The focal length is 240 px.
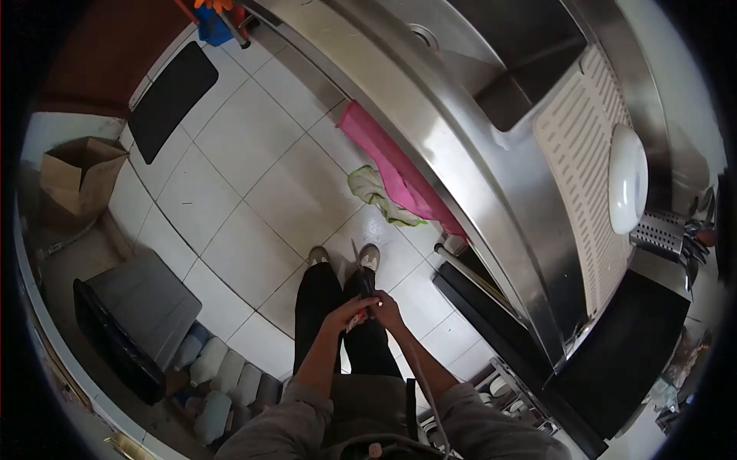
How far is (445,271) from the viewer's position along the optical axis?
1.083 metres

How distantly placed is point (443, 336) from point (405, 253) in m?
0.635

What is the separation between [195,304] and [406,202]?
1.136 metres

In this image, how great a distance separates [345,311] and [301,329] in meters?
0.418

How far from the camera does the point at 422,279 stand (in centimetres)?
113.4

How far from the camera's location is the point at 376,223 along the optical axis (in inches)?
41.96

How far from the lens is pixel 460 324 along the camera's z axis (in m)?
1.256

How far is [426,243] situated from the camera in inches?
43.01

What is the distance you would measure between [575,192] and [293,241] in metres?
0.977

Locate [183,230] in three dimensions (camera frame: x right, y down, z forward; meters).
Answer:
(-0.911, 0.011, 0.854)

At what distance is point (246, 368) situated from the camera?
3.329 ft

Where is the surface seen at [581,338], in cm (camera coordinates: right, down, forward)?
(49.3, 26.2, 34.2)

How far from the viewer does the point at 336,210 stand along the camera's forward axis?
979mm

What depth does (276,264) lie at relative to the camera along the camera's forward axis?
0.985m

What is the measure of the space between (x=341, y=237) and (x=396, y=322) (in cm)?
59.2

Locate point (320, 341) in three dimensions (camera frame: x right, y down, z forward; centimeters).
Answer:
(-11.1, 23.9, 44.3)

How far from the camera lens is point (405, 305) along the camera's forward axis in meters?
1.164
